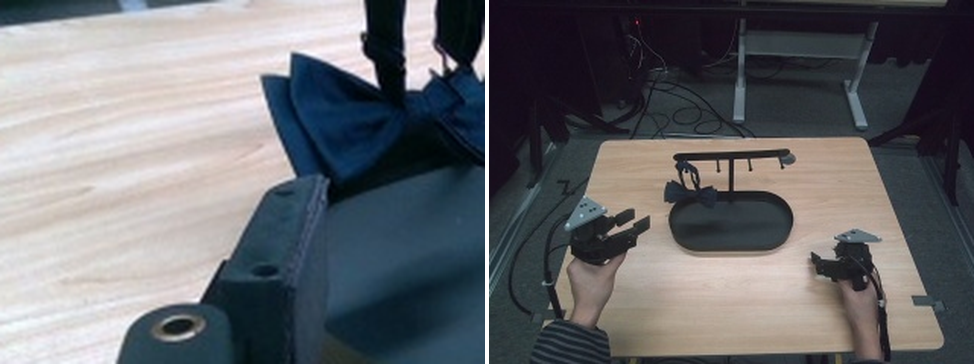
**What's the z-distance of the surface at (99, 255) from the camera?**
Estimated at 318 millimetres.

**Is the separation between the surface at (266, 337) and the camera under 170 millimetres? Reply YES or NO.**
YES

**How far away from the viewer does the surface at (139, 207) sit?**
The depth is 341 millimetres.

